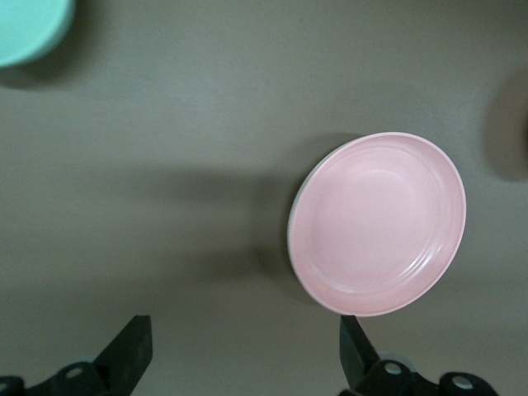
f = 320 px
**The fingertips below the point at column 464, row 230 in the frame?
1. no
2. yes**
2. yes

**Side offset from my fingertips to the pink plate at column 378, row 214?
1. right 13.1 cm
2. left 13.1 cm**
1. right 13.1 cm

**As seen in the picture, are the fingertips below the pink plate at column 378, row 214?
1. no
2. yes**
2. yes

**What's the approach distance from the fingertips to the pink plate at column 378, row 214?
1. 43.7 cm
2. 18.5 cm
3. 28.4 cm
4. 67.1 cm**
2. 18.5 cm

